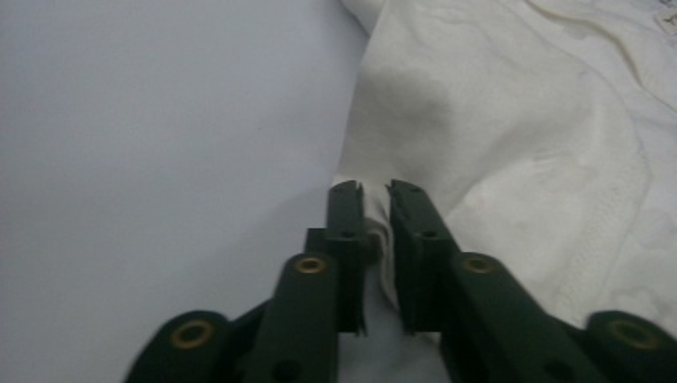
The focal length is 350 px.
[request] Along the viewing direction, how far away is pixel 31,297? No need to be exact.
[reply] ~0.10m
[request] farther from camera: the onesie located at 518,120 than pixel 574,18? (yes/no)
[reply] no
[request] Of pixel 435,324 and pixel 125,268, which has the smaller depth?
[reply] pixel 435,324
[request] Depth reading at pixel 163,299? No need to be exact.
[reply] ~0.10m
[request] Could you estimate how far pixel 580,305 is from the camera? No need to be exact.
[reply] ~0.09m
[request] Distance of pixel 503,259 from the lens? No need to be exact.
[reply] ~0.09m
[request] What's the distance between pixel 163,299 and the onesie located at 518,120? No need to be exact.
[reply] ~0.11m
